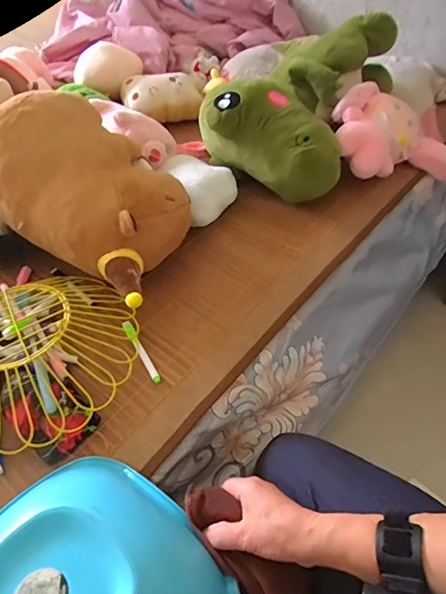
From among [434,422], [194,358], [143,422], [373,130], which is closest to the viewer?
[143,422]

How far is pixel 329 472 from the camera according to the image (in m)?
0.48

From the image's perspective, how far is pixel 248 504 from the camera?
42.7 centimetres

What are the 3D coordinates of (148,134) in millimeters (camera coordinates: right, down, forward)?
(-142, -309, 815)

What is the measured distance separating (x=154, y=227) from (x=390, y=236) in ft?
1.55

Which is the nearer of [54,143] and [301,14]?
[54,143]

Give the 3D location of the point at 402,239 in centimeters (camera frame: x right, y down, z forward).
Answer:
(35.9, -11.4, 85.3)

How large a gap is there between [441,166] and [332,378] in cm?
50.3

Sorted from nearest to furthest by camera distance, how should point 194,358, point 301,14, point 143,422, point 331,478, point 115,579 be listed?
point 115,579 → point 331,478 → point 143,422 → point 194,358 → point 301,14

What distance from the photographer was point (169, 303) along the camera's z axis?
65.8cm

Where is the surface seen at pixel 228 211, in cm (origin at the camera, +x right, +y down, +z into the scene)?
(0.9, -15.8, 78.7)

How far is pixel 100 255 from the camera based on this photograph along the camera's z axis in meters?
0.60

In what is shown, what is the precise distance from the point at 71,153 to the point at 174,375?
13.39 inches

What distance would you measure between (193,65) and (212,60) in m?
0.07

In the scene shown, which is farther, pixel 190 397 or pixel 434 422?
pixel 434 422

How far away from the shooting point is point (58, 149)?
60.0 centimetres

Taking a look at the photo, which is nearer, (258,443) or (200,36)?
(258,443)

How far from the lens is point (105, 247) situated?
0.60m

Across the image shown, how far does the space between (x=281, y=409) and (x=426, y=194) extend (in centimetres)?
56.2

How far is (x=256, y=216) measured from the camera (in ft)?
2.55

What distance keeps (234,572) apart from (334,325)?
425 millimetres

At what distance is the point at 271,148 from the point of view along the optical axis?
0.74 m

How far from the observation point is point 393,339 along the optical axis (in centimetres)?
150.7
